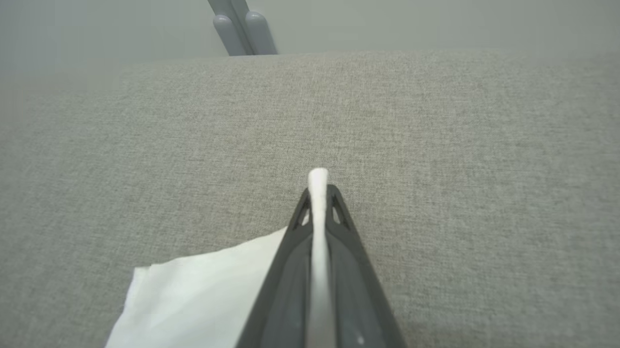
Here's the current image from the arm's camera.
please estimate depth for the grey post at (x=239, y=24)
Answer: The camera is 0.475 m from the grey post at (x=239, y=24).
Looking at this photo, what's the depth of the spot at (x=66, y=94)?
Answer: That's 0.228 m.
what depth is the spot at (x=414, y=337) at
Answer: It's roughly 0.100 m from the lens.
Depth reading at the spot at (x=195, y=39)?
Answer: Somewhere near 0.520 m.
What's the camera depth reading for the spot at (x=567, y=323)?
Answer: It's 0.093 m away.
